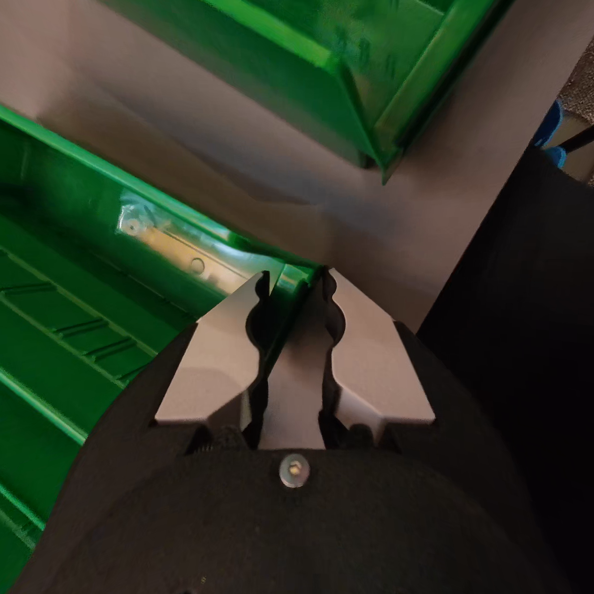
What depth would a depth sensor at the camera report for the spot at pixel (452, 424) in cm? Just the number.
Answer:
6.1
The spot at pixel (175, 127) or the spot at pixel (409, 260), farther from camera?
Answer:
spot at pixel (175, 127)
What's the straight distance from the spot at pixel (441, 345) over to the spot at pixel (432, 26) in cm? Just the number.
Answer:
17.7
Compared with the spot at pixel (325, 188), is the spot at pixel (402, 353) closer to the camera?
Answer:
Yes
